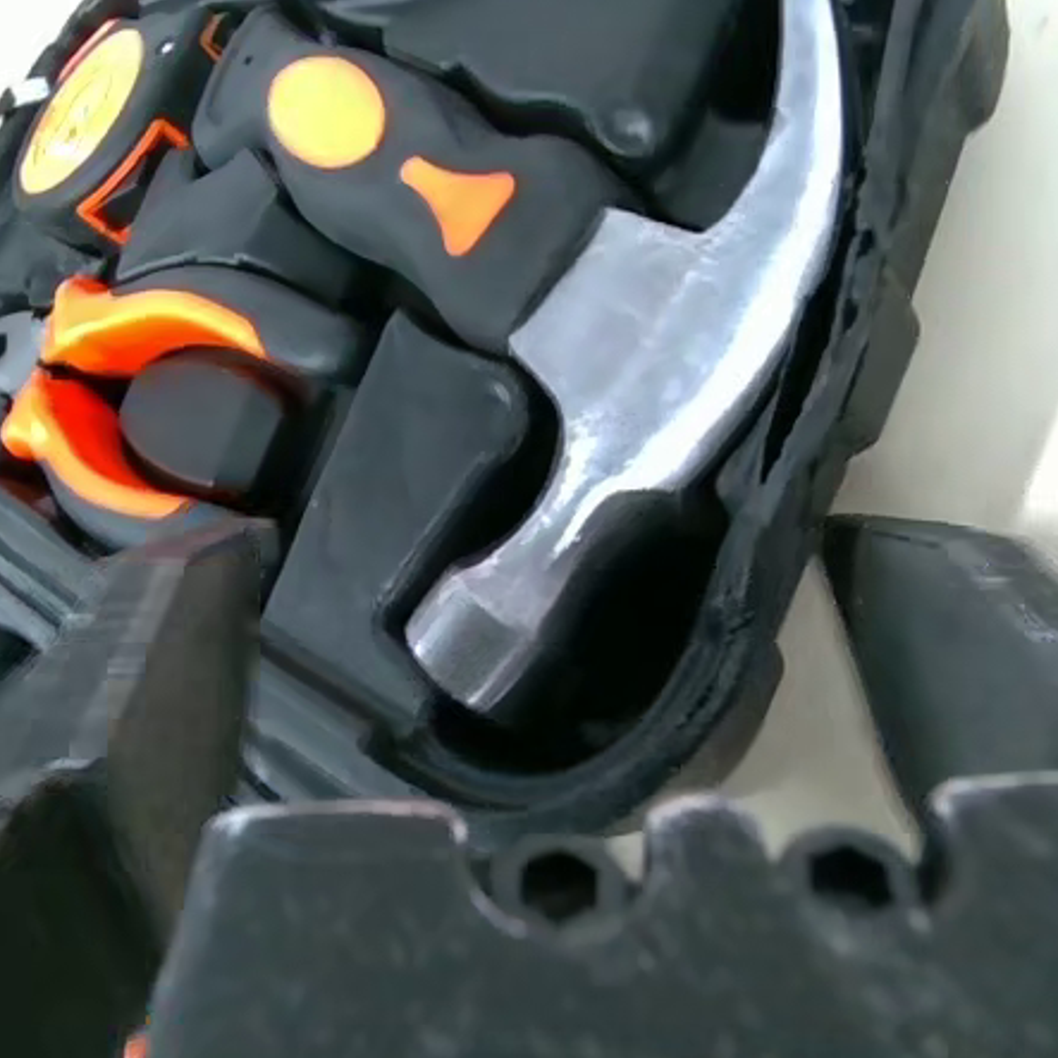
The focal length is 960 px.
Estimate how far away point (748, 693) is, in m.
0.101
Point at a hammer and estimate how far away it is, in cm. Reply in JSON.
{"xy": [657, 342], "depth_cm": 10.7}
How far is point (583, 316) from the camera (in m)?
0.115
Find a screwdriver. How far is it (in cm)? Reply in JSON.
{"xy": [476, 211], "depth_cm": 12.9}
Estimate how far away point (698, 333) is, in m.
0.104
